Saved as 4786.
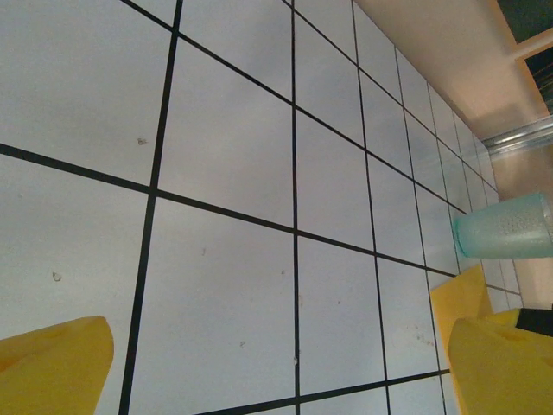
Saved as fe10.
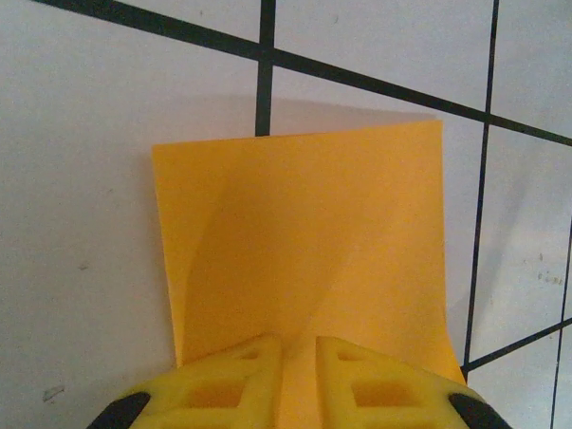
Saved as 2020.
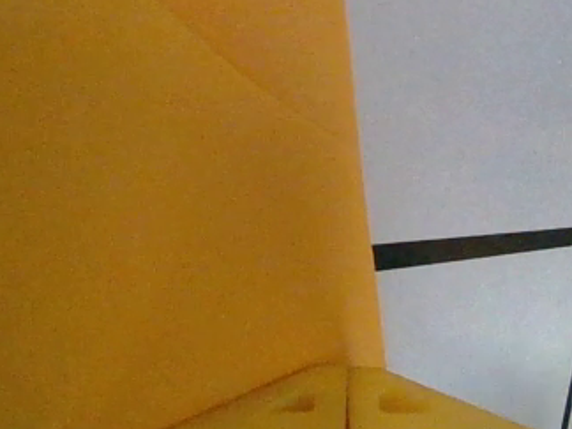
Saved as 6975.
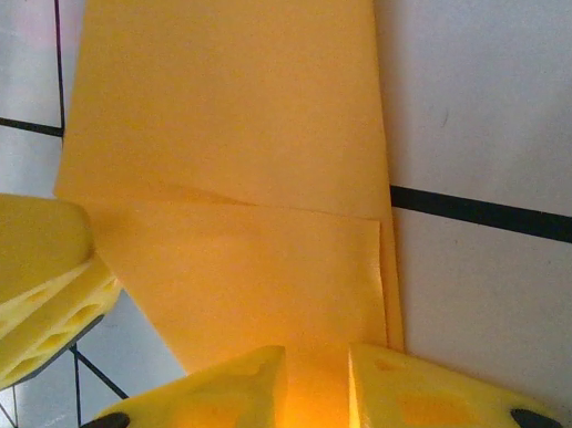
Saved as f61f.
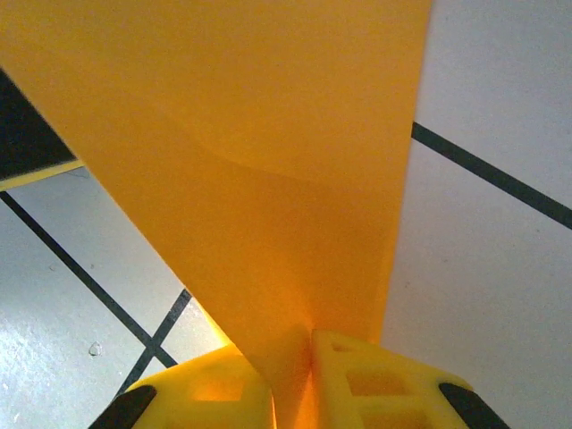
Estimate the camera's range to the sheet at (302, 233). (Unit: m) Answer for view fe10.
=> about 0.096 metres
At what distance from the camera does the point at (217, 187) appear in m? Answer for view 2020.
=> about 0.074 metres
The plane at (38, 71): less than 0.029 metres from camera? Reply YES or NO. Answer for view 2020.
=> NO
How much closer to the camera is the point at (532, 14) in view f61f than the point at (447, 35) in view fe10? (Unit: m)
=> 0.037 metres
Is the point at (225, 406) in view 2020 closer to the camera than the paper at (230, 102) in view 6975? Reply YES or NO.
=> YES
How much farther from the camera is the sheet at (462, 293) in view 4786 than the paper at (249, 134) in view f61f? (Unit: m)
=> 0.309 metres
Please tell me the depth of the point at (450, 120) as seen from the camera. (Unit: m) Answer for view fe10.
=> about 0.129 metres
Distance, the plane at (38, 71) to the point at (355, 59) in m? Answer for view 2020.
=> about 0.041 metres
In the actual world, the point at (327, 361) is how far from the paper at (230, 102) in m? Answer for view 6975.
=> about 0.066 metres
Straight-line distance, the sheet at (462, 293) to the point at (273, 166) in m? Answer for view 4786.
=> about 0.323 metres
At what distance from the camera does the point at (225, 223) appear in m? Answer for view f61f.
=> about 0.097 metres
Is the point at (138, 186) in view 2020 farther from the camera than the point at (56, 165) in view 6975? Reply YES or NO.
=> NO
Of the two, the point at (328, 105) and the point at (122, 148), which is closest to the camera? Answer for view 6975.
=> the point at (328, 105)
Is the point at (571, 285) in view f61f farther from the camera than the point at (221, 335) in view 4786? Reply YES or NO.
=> NO
